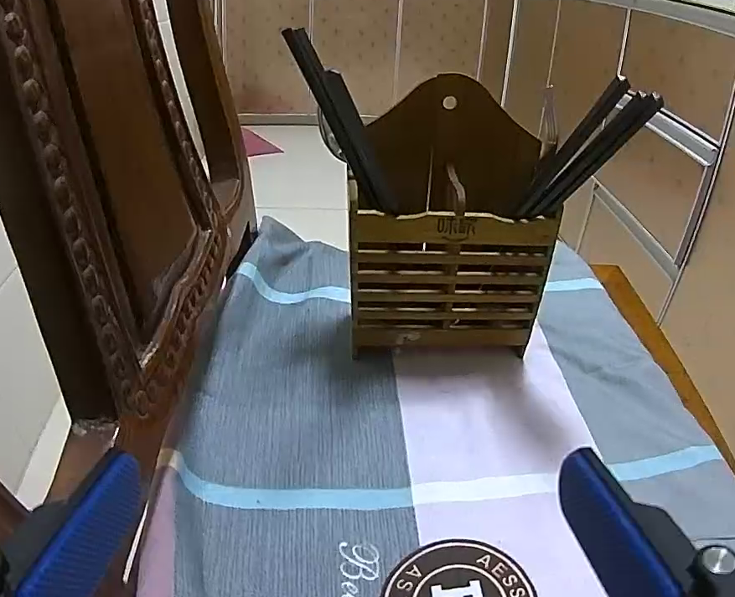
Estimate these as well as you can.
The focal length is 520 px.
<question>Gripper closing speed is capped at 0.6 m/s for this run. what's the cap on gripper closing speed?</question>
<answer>0.6 m/s</answer>
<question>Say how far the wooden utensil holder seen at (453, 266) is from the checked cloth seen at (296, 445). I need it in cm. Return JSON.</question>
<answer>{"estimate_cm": 15.5}</answer>
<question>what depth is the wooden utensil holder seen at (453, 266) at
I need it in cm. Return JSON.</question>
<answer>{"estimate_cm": 33.9}</answer>
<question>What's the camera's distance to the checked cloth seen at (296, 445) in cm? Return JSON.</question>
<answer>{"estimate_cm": 32.0}</answer>
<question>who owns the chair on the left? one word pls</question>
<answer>Unknown</answer>
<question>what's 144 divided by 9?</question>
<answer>16</answer>
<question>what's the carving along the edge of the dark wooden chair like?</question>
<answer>a row of bead-like bumps</answer>
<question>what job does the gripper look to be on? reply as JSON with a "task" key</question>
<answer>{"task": "handling chopsticks or utensils in the holder"}</answer>
